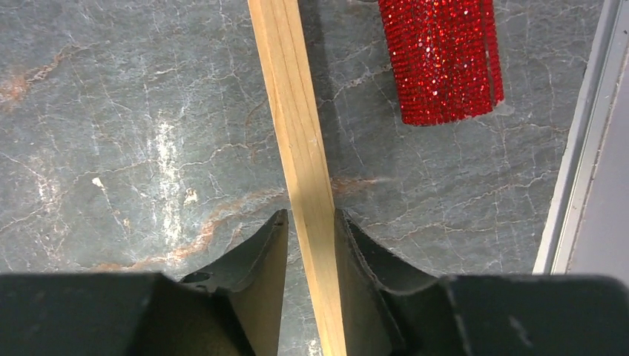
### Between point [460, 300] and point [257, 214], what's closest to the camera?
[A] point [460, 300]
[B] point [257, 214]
A

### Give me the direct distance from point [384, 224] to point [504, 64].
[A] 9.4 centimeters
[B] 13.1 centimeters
A

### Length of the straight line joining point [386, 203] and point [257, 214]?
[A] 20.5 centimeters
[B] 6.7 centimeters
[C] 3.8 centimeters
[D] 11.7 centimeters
B

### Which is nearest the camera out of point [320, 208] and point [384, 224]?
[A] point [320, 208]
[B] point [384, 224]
A

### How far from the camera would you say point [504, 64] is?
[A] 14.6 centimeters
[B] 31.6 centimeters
A

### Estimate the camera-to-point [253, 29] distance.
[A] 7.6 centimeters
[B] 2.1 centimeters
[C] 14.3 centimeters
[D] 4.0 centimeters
C

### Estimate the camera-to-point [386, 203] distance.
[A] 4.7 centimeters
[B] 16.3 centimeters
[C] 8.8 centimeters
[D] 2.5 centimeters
B

